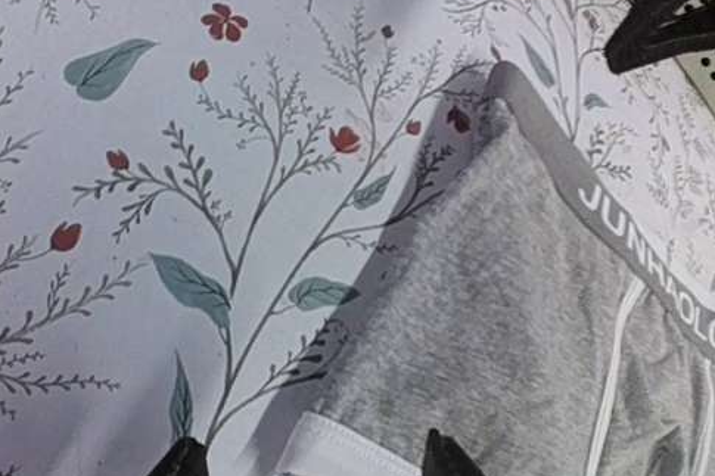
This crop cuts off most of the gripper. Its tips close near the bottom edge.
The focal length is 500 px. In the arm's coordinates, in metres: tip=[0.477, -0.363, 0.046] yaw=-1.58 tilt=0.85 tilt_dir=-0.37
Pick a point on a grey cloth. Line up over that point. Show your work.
Grey cloth: at (487, 341)
Going straight down, the gripper lands at: (258, 434)
Offset right in the image ≈ 0.085 m
Offset up in the image ≈ 0.028 m
Image right, in the arm's axes = (cos(yaw), sin(yaw)) = (cos(-1.58), sin(-1.58)) = (-0.009, -1.000)
Image up, in the arm's axes = (-sin(yaw), cos(yaw)) = (1.000, -0.009)
Move = offset right * image right + offset up * image up = 0.085 * (-0.009, -1.000) + 0.028 * (1.000, -0.009) = (0.027, -0.085) m
Goal = tip + move = (0.477, -0.363) + (0.027, -0.085) = (0.504, -0.448) m
Distance to move = sqrt(0.027^2 + (-0.085)^2) = 0.089 m
Lined up already (within 0.02 m)? 0.089 >= 0.02, so no
